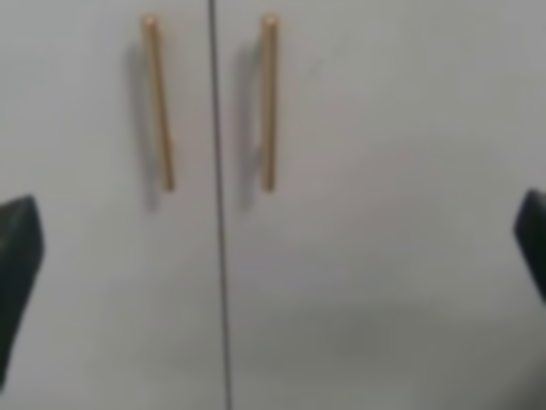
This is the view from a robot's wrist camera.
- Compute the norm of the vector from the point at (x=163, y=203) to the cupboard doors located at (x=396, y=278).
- 257 millimetres
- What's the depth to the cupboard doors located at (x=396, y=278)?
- 670 millimetres
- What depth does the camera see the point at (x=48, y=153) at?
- 530 millimetres
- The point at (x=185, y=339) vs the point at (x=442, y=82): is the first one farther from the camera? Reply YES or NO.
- YES
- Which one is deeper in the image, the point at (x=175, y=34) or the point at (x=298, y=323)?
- The point at (x=298, y=323)
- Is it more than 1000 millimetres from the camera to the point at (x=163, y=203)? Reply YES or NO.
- NO
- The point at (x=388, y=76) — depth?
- 507 millimetres
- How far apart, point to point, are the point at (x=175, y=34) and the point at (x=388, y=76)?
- 166 millimetres
